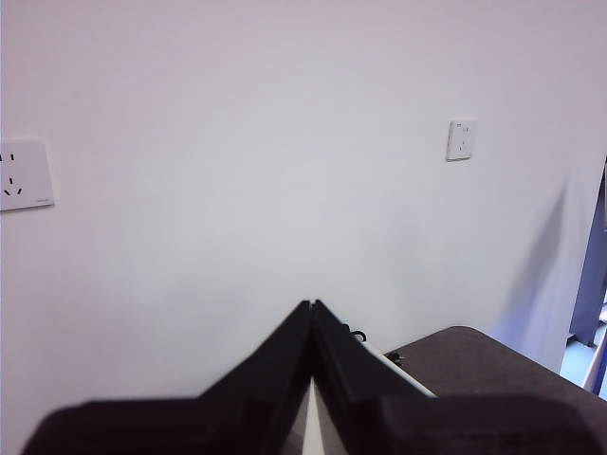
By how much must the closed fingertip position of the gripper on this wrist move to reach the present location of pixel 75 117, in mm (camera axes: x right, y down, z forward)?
(-318, -180, 462)

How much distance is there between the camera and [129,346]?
712 mm

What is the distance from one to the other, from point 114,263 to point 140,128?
0.685ft

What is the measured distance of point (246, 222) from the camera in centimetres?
76.4

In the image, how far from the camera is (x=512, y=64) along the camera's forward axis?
1.029m

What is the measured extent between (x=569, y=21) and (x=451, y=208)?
1.891 feet

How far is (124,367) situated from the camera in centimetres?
71.8

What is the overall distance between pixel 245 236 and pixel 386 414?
28.61 inches

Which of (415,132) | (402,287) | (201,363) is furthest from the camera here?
(402,287)

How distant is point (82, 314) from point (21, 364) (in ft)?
0.350

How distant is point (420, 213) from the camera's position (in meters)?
1.001

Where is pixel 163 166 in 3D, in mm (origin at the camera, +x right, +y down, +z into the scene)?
(-226, -95, 665)

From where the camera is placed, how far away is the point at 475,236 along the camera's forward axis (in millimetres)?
1140

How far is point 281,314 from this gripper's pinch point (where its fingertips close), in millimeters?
755

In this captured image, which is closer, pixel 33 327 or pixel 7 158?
pixel 7 158

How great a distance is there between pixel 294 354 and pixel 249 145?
665 mm

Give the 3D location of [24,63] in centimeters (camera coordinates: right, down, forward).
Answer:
(-35.8, -20.6, 53.9)

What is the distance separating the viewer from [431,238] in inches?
41.16

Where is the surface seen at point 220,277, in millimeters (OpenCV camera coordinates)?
(-160, 88, 766)

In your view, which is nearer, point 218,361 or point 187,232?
point 187,232

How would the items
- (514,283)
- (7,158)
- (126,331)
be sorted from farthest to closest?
(514,283) → (126,331) → (7,158)

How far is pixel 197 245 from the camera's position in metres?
0.726

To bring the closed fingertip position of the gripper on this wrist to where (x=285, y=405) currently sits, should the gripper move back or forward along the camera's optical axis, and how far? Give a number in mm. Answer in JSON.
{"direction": "back", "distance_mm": 39}

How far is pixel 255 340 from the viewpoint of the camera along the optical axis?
0.847 meters

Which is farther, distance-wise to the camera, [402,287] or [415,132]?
[402,287]

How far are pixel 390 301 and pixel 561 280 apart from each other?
0.798 metres

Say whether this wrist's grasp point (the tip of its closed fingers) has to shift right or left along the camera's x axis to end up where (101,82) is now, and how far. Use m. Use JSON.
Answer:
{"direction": "left", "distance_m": 0.287}
